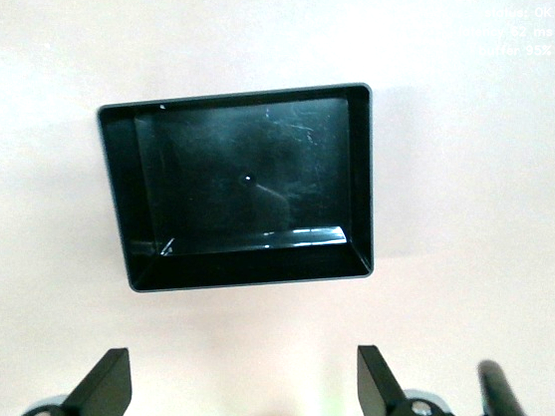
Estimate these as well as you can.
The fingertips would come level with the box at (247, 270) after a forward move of 357 millimetres.
